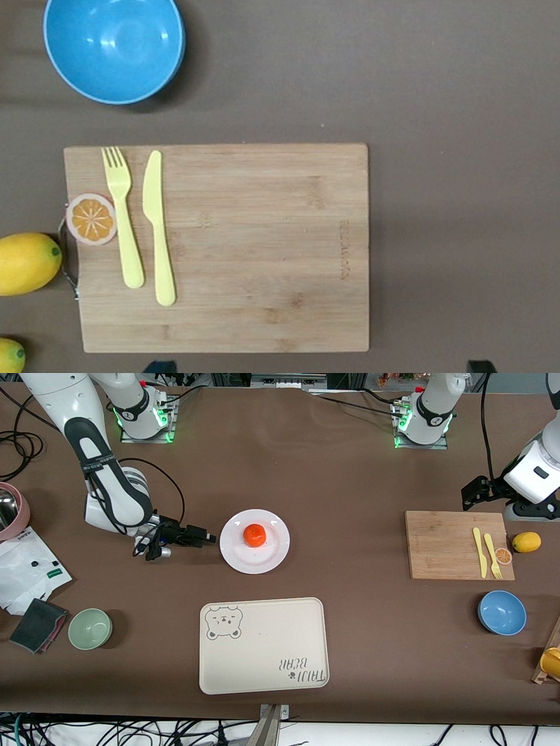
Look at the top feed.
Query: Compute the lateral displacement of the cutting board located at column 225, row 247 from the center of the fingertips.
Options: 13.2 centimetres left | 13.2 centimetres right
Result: 13.2 centimetres left
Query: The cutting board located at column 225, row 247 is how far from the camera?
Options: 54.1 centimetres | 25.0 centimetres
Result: 54.1 centimetres
